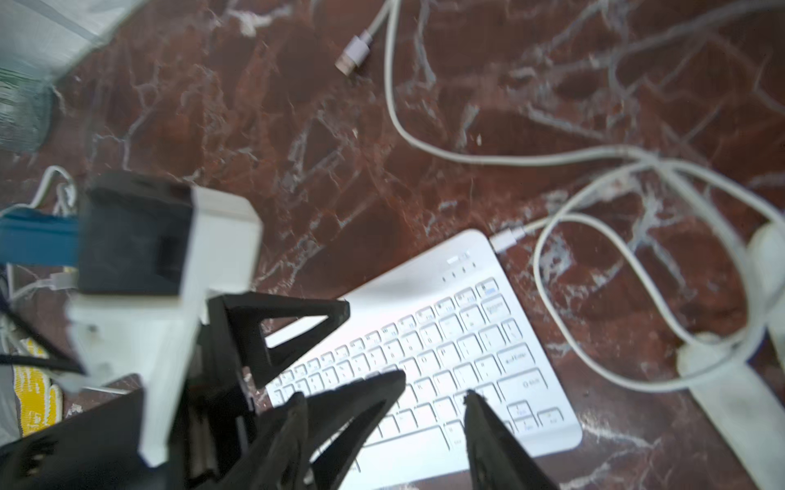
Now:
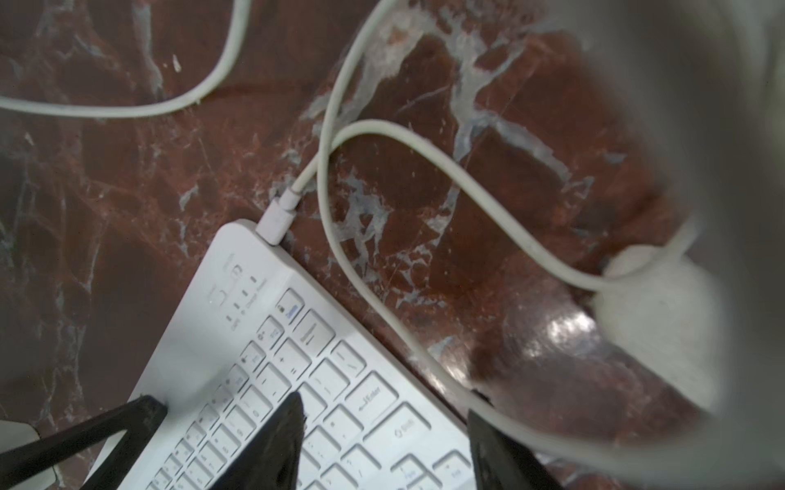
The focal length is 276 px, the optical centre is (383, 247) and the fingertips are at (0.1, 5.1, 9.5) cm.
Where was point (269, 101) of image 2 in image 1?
[526, 181]
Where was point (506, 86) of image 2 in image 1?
[666, 230]
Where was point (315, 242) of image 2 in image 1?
[518, 260]
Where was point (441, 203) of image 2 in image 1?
[606, 270]
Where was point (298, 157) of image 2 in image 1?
[530, 214]
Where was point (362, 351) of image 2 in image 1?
[523, 330]
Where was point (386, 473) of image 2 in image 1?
[504, 406]
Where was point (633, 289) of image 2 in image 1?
[707, 350]
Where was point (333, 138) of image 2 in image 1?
[562, 215]
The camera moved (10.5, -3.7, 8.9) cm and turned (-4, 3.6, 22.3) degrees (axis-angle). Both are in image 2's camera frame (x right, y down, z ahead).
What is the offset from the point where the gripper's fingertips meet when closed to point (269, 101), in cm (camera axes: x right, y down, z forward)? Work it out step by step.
Match in image 1: (526, 181)
Lens distortion: small
With the camera's turn undone = (526, 181) rotated by (4, -3.6, -22.3) degrees = (469, 116)
Shift in x = 469 - 269 = 200 px
Pixels from centre = 469 - 383 = 86 px
Depth = (focal length × move right - pixels from centre × move ahead) / shift = (276 × 10.5 - 86 × 8.9) / 200 = (2898 - 765.4) / 200 = 2132.6 / 200 = 10.7 cm
Right of the camera ≈ -4.4 cm
Down from the camera ≈ -5.3 cm
From the fingertips = (right, down, depth) - fingertips = (-4.4, -5.3, 10.7) - (0.1, 5.1, 9.5) = (-4.5, -10.4, 1.2) cm
Between the fingers? no
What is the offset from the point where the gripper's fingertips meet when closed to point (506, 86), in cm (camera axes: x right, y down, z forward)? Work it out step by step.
Match in image 1: (666, 230)
Lens distortion: small
With the camera's turn undone = (666, 230) rotated by (4, -3.6, -22.3) degrees = (608, 113)
Shift in x = 608 - 506 = 102 px
Pixels from centre = 608 - 383 = 225 px
Depth = (focal length × move right - pixels from centre × move ahead) / shift = (276 × 10.5 - 225 × 8.9) / 102 = (2898 - 2002.5) / 102 = 895.5 / 102 = 8.8 cm
Right of the camera ≈ 3.9 cm
Down from the camera ≈ -4.8 cm
From the fingertips = (right, down, depth) - fingertips = (3.9, -4.8, 8.8) - (0.1, 5.1, 9.5) = (3.8, -9.9, -0.7) cm
Between the fingers? no
